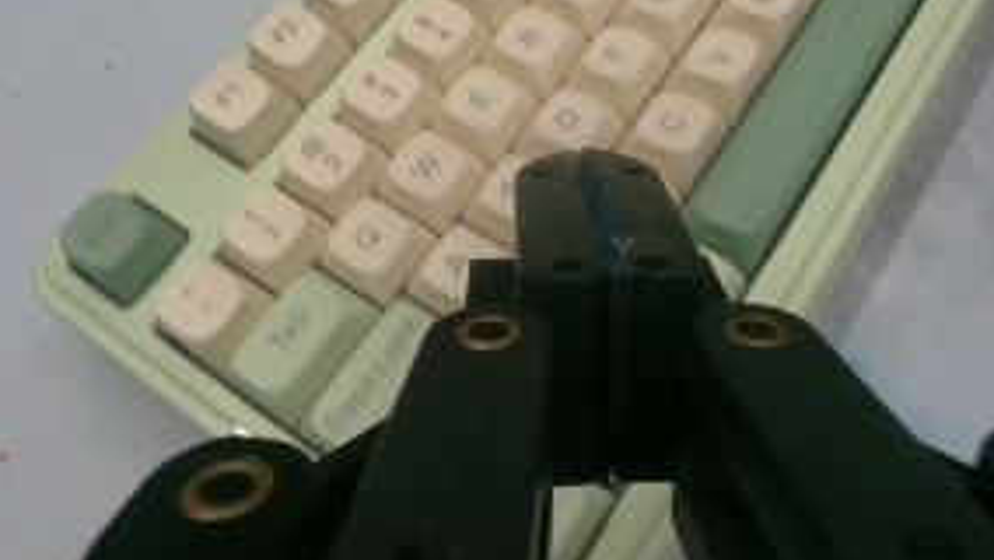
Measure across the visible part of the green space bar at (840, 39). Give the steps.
Physical span ≈ 1.6 cm
Edge pixels: (810, 21), (879, 63)
Span in the image = √((879 − 810)² + (63 − 21)²) = 81 px
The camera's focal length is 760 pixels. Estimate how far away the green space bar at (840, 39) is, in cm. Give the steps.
Depth = focal length × physical span ÷ span in the image = 760 × 1.6 ÷ 81 = 15.0 cm
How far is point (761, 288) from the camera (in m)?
0.143
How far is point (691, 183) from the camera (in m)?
0.149
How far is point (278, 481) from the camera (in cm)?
6.3
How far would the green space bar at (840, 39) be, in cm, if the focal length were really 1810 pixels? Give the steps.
Depth = focal length × physical span ÷ span in the image = 1810 × 1.6 ÷ 81 = 35.8 cm
